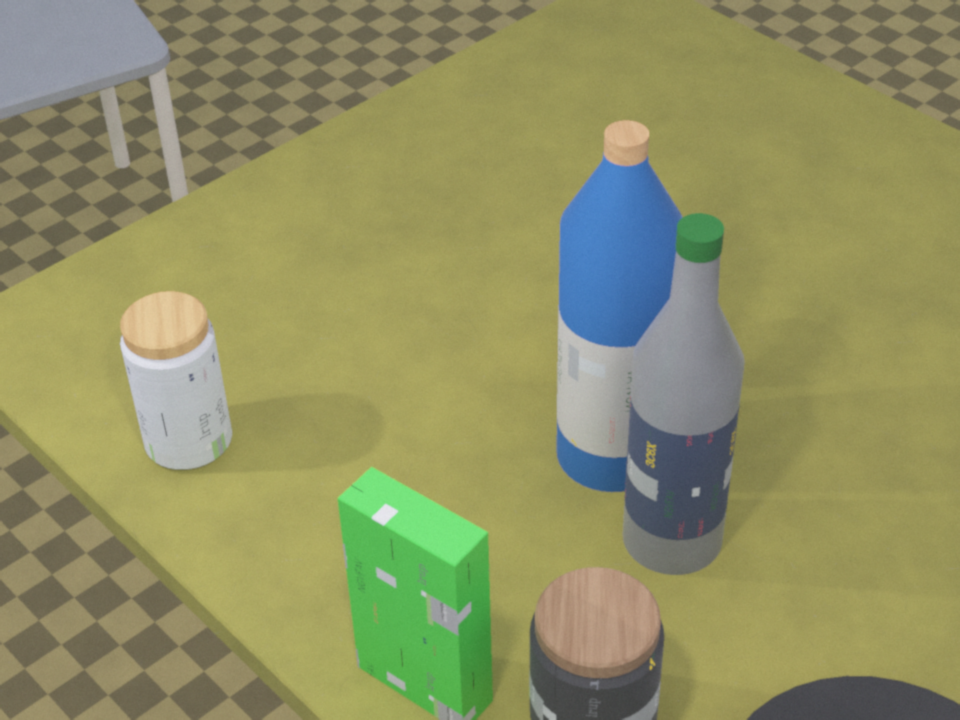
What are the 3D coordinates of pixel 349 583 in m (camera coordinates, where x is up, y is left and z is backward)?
(-0.150, 0.088, -1.090)

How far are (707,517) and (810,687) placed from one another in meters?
0.142

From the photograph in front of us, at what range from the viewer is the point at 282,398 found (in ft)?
4.455

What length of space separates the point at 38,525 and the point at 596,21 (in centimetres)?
122.7

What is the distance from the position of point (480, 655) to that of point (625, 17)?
3.017 feet

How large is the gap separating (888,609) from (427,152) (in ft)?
2.206

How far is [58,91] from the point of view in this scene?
2.514m

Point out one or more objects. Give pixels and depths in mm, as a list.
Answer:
- bottle (683, 414): 1096 mm

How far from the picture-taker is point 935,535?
1234 millimetres

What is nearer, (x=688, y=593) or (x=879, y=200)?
(x=688, y=593)

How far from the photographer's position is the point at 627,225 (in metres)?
1.107

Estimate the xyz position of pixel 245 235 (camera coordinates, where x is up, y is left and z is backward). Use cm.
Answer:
(11.7, 22.0, -151.8)

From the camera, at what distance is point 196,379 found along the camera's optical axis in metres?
1.237

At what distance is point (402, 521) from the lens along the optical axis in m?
1.016

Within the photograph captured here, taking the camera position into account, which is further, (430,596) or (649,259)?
(649,259)

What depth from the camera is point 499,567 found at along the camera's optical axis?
1.221 meters

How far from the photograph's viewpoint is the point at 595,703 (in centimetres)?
103.9

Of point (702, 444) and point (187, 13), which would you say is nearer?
point (702, 444)
